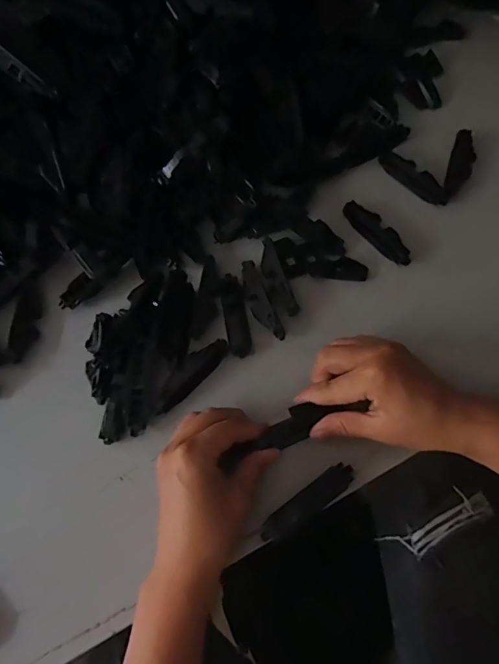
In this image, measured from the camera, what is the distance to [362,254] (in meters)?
0.438

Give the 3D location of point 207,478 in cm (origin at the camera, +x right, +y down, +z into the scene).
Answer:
(-2.8, 9.6, 31.0)

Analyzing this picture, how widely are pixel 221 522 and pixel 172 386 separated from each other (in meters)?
0.123

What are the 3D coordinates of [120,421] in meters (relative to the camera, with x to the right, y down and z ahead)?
(-0.104, 0.072, 0.379)

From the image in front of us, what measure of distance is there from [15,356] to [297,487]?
0.269 m

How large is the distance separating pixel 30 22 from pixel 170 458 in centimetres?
39.3

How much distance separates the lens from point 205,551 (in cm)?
30.1

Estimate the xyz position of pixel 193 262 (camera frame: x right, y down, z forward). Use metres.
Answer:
(-0.053, -0.066, 0.447)

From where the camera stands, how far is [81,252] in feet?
1.367

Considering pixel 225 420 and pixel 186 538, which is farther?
pixel 225 420

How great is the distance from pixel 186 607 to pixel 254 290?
0.814 ft

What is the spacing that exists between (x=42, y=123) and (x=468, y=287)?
1.328 feet

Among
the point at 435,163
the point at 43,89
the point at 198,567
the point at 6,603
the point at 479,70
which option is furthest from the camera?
the point at 479,70

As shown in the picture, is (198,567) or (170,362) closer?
(198,567)

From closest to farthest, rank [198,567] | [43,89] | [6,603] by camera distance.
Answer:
[198,567] → [6,603] → [43,89]

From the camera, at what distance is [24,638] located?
0.336m

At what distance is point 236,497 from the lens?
0.325 metres

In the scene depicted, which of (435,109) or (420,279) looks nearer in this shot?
(420,279)

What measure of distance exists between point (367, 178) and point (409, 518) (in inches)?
13.35

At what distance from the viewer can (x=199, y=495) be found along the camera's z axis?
1.005 ft

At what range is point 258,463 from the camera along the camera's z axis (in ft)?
1.144

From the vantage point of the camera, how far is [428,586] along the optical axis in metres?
0.430

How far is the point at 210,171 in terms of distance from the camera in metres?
0.443
